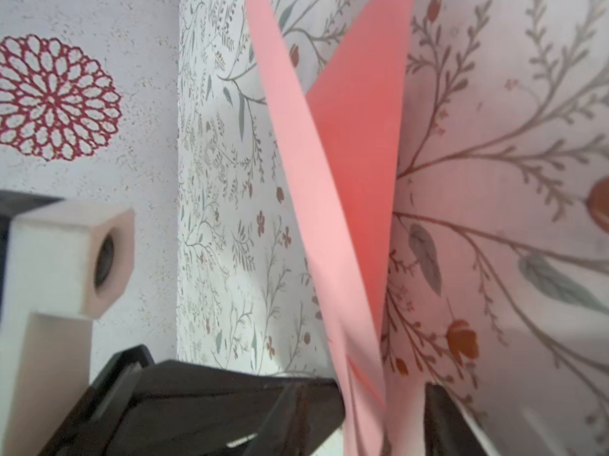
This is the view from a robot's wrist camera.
checking depth order, the surface at <91, 123> or the surface at <499, 169> nearer the camera? Answer in a sentence. The surface at <499, 169> is nearer the lens.
How far off is the surface at <555, 279> from the surface at <423, 197>? Tell me briefly. ~4.6 cm
Measure the surface at <416, 163> to the surface at <405, 334>, straight line. Tell me briefly. Best guess: 5.6 cm.
What's the camera depth reading for the surface at <405, 334>? Tell me briefly. 11.5 cm or so.
I'd like the distance from the camera to the surface at <416, 163>. Answer in a sentence. The surface at <416, 163> sits about 10.7 cm away.
camera to the surface at <454, 313> distance pls
Tell me briefly. Maybe 9.5 cm.
What is the distance between the camera and the surface at <423, 197>? Answer in a sentence. That's 10.4 cm.
